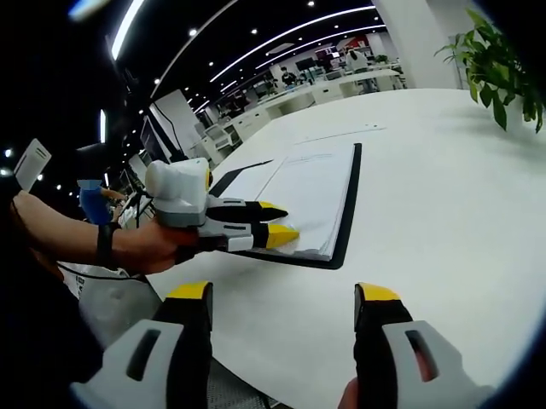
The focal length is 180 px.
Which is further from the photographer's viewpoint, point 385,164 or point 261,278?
point 385,164

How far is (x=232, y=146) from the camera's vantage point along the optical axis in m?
3.193

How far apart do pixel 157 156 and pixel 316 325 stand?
0.813m

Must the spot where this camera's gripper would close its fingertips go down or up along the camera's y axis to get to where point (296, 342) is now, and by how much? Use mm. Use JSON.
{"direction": "down", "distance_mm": 74}

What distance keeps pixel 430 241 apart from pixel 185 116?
522.1 centimetres

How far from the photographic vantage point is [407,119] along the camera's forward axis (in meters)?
0.381

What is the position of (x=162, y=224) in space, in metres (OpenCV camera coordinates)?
(-0.140, 0.019, 0.182)

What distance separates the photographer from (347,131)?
0.470m

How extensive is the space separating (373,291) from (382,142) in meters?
0.383

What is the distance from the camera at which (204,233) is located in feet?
0.633

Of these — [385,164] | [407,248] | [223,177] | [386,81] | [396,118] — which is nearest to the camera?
[407,248]

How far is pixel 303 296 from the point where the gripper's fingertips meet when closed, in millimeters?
75

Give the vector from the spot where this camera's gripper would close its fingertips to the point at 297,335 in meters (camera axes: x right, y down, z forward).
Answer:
(0.014, 0.069, 0.027)

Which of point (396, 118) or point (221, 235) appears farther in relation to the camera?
point (396, 118)

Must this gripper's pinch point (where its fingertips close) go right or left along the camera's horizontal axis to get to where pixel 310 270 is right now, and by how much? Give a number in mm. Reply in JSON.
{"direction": "right", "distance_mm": 34}

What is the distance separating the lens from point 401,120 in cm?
39.1

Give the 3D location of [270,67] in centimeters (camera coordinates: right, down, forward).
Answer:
(-31.8, -459.1, 454.9)

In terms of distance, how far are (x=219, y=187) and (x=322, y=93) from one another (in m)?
2.120

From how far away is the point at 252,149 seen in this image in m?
0.751

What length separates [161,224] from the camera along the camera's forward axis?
183 millimetres

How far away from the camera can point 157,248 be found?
181 mm

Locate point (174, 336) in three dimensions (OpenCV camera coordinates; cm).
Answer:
(-3.6, 4.3, 4.2)

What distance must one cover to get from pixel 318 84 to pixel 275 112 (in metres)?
0.855

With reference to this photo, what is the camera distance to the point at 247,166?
59.8 cm

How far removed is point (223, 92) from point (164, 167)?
6038 millimetres

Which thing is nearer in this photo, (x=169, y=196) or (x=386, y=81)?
(x=169, y=196)

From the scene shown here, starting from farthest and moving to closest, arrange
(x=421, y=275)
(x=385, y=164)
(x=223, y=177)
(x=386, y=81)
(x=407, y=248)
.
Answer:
1. (x=386, y=81)
2. (x=223, y=177)
3. (x=385, y=164)
4. (x=407, y=248)
5. (x=421, y=275)
